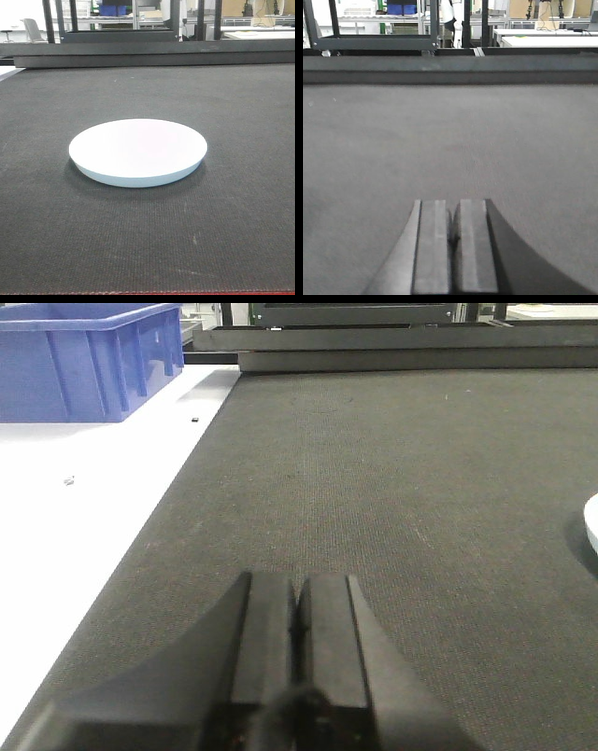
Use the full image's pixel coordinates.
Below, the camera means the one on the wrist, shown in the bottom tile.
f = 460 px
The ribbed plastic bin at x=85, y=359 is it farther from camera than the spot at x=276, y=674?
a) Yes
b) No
a
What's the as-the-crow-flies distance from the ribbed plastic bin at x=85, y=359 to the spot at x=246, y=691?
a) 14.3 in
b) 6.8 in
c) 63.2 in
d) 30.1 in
d
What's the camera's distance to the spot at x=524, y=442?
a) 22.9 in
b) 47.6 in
a
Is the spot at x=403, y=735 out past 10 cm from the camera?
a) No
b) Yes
a
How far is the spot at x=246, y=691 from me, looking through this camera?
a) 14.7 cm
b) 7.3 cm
b
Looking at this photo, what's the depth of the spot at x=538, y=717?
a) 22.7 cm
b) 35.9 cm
a
